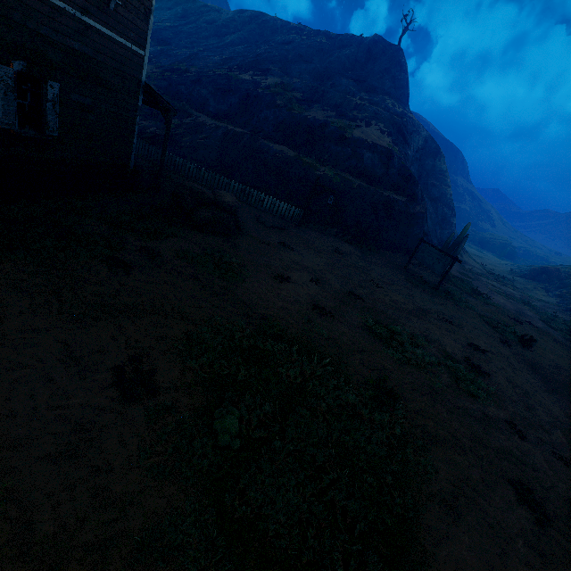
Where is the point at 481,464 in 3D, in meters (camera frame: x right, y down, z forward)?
(3.88, 3.55, 5.66)

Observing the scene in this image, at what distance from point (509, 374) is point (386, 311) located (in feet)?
15.2

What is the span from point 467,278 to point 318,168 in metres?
16.4

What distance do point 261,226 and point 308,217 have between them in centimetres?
493

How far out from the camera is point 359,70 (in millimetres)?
37688

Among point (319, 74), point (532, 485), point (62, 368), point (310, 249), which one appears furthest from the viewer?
point (319, 74)

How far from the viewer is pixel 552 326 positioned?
20.4m

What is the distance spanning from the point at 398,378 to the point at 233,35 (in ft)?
182

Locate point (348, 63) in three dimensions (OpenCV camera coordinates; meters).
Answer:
(8.24, -29.05, 37.41)

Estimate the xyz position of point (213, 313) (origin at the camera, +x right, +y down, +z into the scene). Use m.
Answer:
(-1.71, 0.67, 6.79)

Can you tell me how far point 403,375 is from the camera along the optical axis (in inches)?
295

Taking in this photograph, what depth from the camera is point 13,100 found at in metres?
7.12

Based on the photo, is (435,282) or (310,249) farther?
(435,282)

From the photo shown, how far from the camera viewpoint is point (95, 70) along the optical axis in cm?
873

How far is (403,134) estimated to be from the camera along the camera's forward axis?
99.8ft

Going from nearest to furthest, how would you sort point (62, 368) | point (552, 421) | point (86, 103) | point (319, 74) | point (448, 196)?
point (62, 368), point (552, 421), point (86, 103), point (319, 74), point (448, 196)

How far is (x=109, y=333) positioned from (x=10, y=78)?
23.0 ft

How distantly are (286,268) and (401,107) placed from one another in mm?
36275

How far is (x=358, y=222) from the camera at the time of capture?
19703mm

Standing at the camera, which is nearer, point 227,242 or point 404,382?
point 404,382

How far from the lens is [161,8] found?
2018 inches

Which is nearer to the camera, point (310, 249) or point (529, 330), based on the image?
point (310, 249)

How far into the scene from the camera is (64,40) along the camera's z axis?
301 inches
